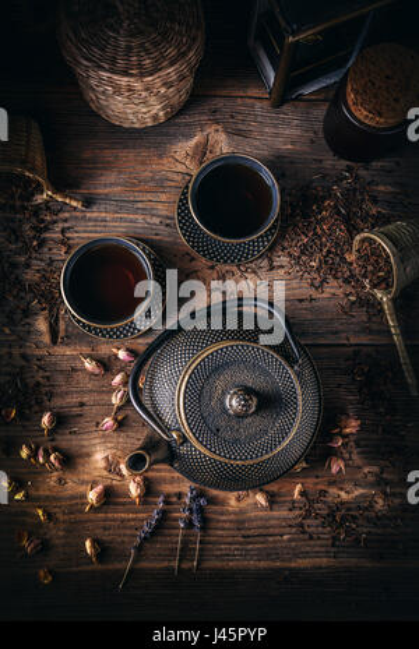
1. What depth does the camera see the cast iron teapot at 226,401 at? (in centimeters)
44.9 cm
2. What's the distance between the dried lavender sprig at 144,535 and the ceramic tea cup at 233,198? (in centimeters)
33.2 cm
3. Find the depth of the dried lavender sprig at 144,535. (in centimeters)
56.5 cm
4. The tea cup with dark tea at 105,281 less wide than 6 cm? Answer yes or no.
no
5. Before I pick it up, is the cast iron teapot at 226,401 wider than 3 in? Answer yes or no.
yes
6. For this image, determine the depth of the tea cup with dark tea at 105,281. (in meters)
0.554 m
